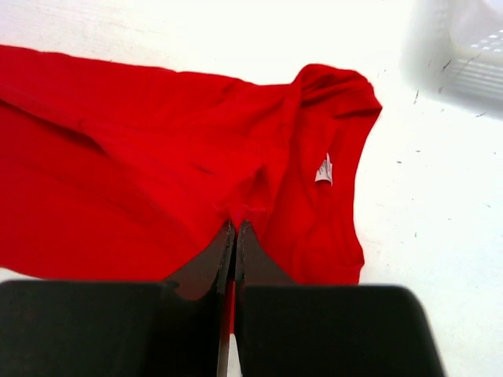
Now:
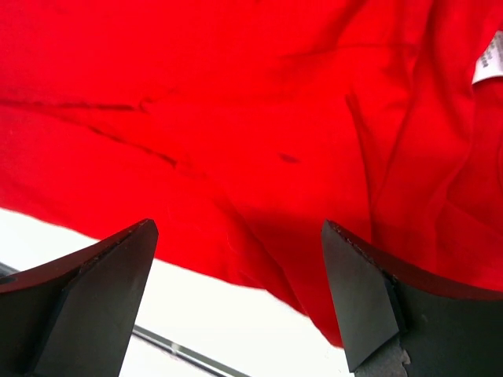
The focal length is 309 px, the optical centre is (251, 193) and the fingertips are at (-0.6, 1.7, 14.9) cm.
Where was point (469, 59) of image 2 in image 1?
[314, 168]
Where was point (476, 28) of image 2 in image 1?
[318, 151]
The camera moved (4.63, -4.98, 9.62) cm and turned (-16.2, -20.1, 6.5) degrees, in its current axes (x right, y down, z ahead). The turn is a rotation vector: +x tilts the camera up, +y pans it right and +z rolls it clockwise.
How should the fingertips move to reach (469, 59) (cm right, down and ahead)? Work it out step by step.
In image 1: (314, 168)
Lens distortion: small, but the shift is too small to rely on once the turn is undone
Depth by eye ≈ 14.6 cm
Right of the camera ≈ 10.5 cm
Down from the camera ≈ -6.4 cm
Offset = (right, down, depth) − fingertips = (10.5, -6.4, 14.6) − (-0.6, 1.7, 14.9) = (11.1, -8.1, -0.3) cm
Between the fingers? no
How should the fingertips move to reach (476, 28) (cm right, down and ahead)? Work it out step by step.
In image 1: (318, 151)
Lens distortion: small, but the shift is too small to rely on once the turn is undone
Depth by eye ≈ 14.3 cm
Right of the camera ≈ 10.6 cm
Down from the camera ≈ -7.7 cm
Offset = (right, down, depth) − fingertips = (10.6, -7.7, 14.3) − (-0.6, 1.7, 14.9) = (11.2, -9.4, -0.6) cm
Between the fingers? no
